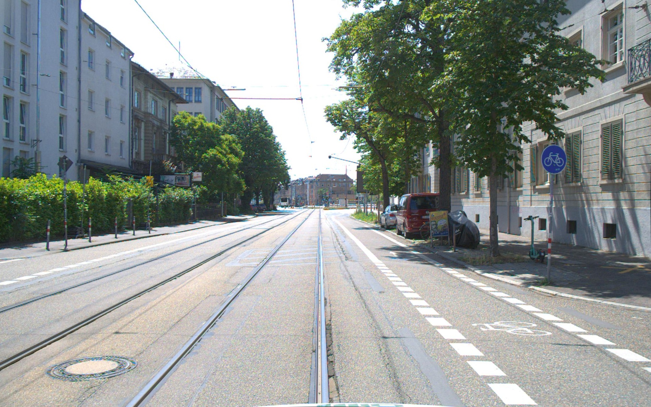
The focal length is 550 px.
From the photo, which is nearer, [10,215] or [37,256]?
[37,256]

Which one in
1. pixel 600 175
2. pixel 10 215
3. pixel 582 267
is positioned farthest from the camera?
pixel 10 215

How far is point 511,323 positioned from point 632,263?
8.91 m

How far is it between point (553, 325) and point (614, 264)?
802cm

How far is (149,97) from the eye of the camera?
175 ft

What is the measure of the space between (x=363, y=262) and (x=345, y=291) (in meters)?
5.32

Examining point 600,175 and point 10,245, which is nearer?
point 600,175

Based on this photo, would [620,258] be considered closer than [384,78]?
Yes

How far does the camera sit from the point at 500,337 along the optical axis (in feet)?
21.1

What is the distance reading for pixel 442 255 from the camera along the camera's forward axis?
57.7 feet

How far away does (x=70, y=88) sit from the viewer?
36.8 metres

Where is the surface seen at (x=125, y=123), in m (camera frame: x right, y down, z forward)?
(-17.71, -6.27, 47.34)

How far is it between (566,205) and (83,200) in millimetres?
20330

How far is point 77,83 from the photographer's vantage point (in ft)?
124

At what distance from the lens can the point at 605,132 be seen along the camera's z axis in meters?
17.3

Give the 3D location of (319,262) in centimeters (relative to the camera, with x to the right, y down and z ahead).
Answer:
(-31, 159, 1473)

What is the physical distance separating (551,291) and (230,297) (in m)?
6.31

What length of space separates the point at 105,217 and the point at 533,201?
67.3 feet

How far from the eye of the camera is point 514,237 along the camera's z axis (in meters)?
24.7

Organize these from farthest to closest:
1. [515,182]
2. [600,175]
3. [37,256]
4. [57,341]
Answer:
[515,182] > [600,175] > [37,256] > [57,341]

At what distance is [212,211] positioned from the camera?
186 ft

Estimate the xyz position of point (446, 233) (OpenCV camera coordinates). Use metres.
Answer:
(4.25, 1.15, 20.15)

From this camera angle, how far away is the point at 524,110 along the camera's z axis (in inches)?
589
